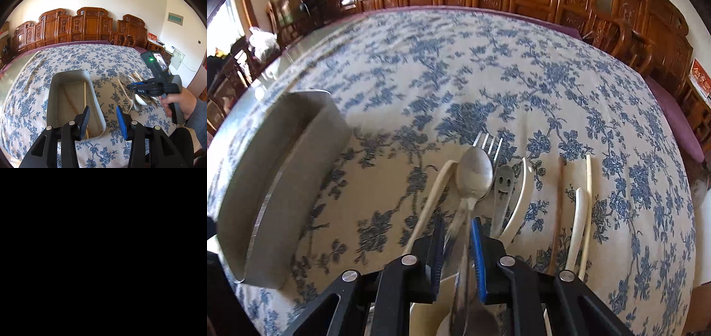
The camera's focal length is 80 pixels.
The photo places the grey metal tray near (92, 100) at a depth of 9.4 inches.
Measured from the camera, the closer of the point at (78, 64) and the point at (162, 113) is the point at (162, 113).
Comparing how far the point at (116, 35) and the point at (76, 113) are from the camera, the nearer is the point at (76, 113).
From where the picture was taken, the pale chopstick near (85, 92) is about 10.1 inches away.
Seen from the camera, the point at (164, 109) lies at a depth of 6.5 inches.
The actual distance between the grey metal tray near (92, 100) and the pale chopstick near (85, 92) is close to 1.5 inches.
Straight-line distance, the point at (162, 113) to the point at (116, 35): 44.2 inches.
